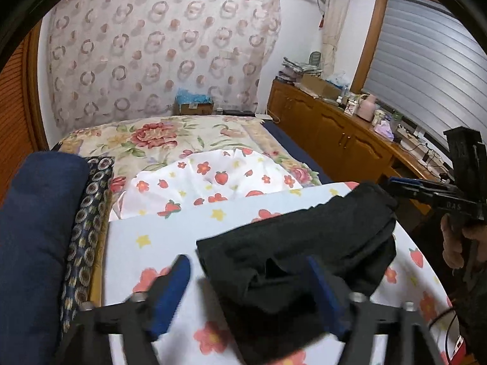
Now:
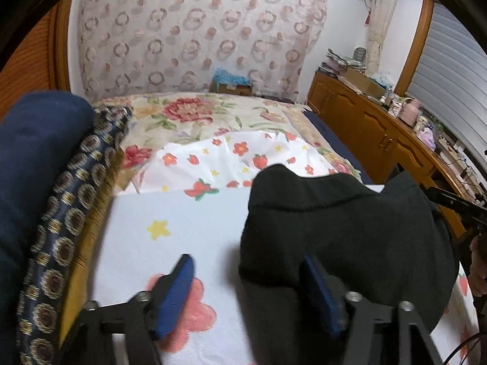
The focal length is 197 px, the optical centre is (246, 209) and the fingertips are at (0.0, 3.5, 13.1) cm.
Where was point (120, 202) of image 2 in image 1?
[114, 226]
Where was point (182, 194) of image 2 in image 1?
[157, 215]
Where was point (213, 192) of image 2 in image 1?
[182, 210]
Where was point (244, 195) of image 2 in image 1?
[209, 209]
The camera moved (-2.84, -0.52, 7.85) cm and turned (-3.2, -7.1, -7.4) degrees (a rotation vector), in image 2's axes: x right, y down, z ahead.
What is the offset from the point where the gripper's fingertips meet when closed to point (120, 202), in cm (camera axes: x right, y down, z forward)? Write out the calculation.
Same point in image 1: (114, 226)
Lens distortion: too large to triangulate
Estimated depth ≈ 14.5 cm
Right of the camera ≈ -10.9 cm
Down from the camera ≈ -0.6 cm
Offset = (right, down, depth) − fingertips = (-10.9, -0.6, 14.5) − (0.0, 3.5, 13.1) = (-10.9, -4.1, 1.4) cm
Between the fingers? no
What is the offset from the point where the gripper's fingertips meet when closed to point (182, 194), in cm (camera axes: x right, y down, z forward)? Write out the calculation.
Same point in image 1: (157, 215)
Lens distortion: small
Corrected for the turn = (157, 215) rotated by (3.2, 7.1, 7.4) degrees = (185, 195)
Disparity in x = 185 − 182 = 3 px, too small to triangulate
Estimated depth ≈ 16.4 cm
Right of the camera ≈ -5.5 cm
Down from the camera ≈ -1.3 cm
Offset = (right, down, depth) − fingertips = (-5.5, -1.3, 16.4) − (0.0, 3.5, 13.1) = (-5.5, -4.8, 3.3) cm
Between the fingers? no
